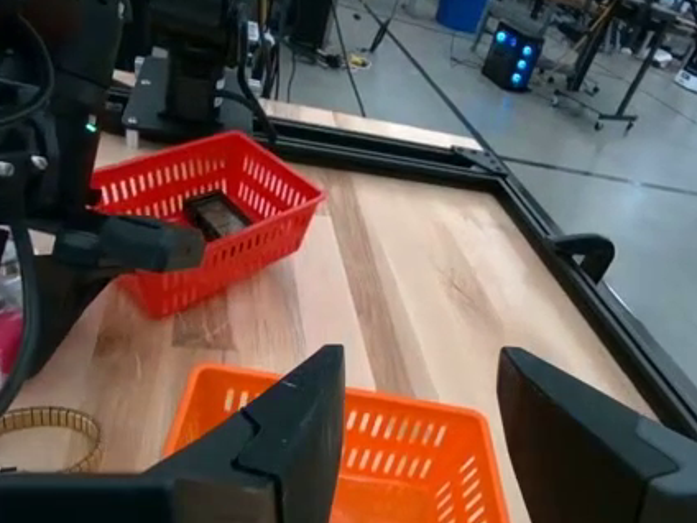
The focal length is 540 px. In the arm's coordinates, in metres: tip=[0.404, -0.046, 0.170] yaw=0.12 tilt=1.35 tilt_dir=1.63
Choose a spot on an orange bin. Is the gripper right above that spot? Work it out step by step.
Orange bin: at (421, 518)
Spot straight below the gripper: below the image
Gap right in the image ≈ 0.065 m
Gap up in the image ≈ 0.085 m
Image right, in the arm's axes = (cos(yaw), sin(yaw)) = (cos(0.12), sin(0.12)) = (0.993, 0.120)
Image up, in the arm's axes = (-sin(yaw), cos(yaw)) = (-0.120, 0.993)
Move = gap right * image right + gap up * image up = 0.065 * (0.993, 0.120) + 0.085 * (-0.120, 0.993) = (0.054, 0.092) m
Target = tip + move = (0.404, -0.046) + (0.054, 0.092) = (0.458, 0.046) m
Distance to move = sqrt(0.054^2 + 0.092^2) = 0.107 m
Lined up (within 0.02 m)? 0.107 >= 0.02, so no
